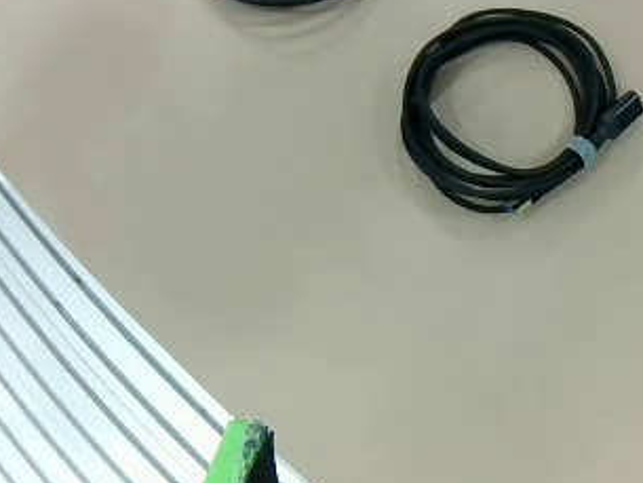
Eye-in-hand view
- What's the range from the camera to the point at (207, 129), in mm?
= 510
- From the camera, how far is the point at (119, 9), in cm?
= 55.6
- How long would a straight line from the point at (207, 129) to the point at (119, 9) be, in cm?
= 13.7
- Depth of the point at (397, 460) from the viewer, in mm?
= 427
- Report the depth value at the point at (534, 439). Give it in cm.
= 41.3
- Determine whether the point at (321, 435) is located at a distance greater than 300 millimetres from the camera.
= yep
